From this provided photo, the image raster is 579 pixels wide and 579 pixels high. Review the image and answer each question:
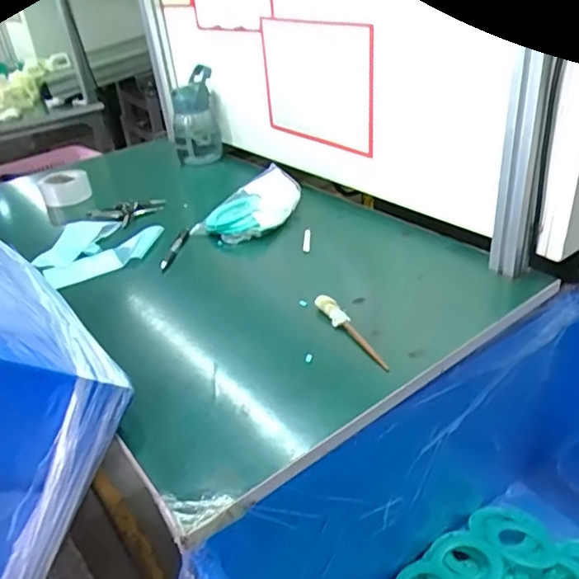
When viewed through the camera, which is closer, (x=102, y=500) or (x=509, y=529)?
(x=509, y=529)

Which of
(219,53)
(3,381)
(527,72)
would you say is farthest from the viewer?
(219,53)

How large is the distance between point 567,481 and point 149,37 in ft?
4.648

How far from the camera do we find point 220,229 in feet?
3.252

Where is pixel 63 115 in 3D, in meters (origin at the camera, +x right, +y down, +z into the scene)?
(-0.976, -0.752, 2.369)

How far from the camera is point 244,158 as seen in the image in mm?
1450

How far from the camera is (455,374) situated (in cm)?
71.9

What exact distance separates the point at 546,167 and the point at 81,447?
0.666 meters

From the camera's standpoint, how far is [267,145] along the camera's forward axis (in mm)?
1396

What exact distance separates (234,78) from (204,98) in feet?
0.292

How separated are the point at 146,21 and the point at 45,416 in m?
1.226

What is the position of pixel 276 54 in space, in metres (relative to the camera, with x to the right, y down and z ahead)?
(-0.027, -0.488, 1.140)

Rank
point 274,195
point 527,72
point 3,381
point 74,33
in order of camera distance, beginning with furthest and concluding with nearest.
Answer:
point 74,33, point 274,195, point 527,72, point 3,381

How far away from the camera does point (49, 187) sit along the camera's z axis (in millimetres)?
1229

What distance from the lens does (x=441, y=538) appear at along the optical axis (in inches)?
35.43

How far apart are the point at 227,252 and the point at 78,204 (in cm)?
49.6

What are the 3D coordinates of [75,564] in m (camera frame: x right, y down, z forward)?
(-0.440, 0.565, 1.129)

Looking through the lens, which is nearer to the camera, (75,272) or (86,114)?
(75,272)

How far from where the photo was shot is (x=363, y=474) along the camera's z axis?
0.689 meters

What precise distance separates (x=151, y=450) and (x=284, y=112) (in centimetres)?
82.3

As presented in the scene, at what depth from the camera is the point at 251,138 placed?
138.6cm

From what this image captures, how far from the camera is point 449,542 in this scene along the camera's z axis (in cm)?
89.2

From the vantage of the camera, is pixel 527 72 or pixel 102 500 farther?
pixel 102 500
